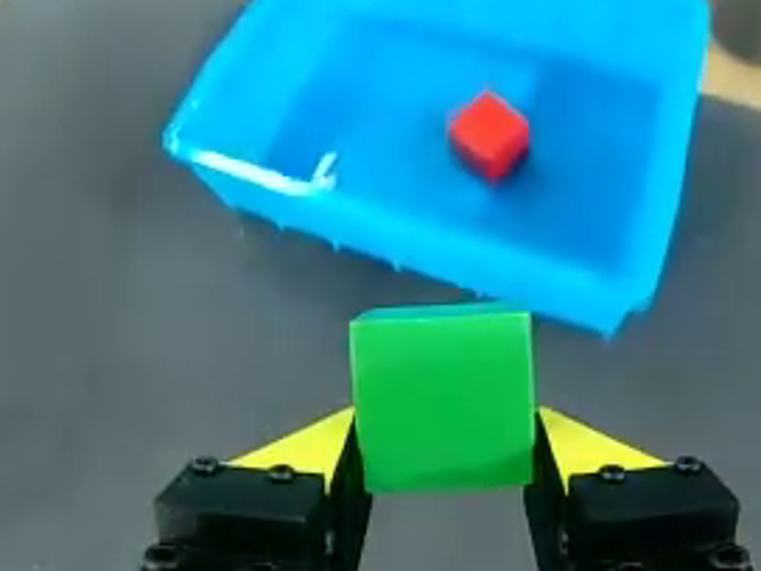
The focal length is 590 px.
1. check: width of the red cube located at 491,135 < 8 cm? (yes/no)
yes
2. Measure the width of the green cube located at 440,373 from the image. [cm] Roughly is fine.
3
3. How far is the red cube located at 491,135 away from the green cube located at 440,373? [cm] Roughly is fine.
19
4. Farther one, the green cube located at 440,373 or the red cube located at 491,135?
red cube
